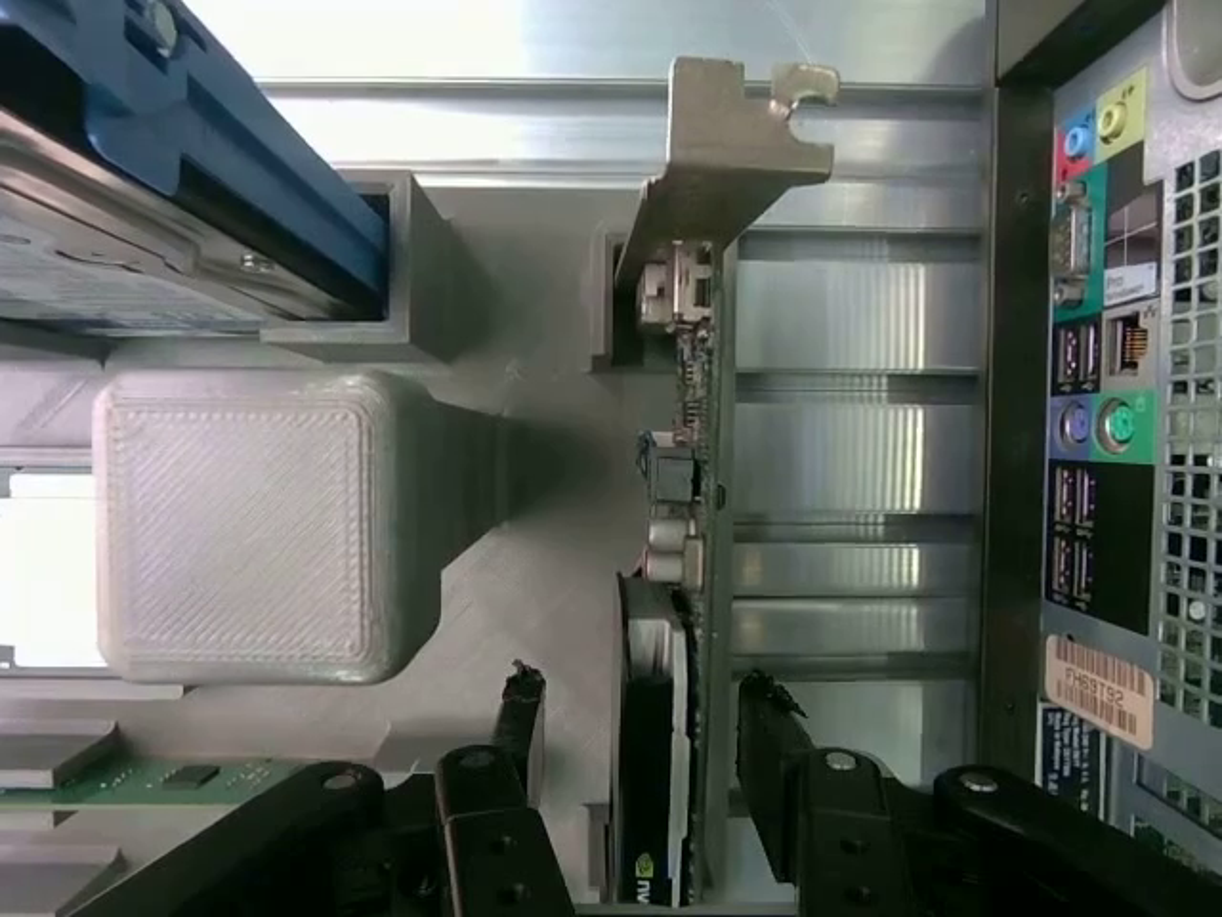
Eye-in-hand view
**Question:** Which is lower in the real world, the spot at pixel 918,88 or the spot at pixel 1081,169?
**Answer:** The spot at pixel 918,88.

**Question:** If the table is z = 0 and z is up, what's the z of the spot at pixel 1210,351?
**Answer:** 0.070 m.

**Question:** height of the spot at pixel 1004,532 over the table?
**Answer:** 0.019 m.

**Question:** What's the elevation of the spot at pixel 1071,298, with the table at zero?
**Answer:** 0.031 m.

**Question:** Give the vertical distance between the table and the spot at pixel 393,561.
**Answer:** 0.140 m.

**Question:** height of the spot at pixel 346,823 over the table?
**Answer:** 0.118 m.

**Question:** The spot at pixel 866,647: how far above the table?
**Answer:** 0.000 m.

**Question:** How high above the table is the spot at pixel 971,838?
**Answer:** 0.121 m.

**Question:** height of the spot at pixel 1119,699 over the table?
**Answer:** 0.049 m.

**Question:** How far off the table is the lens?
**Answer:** 0.208 m.

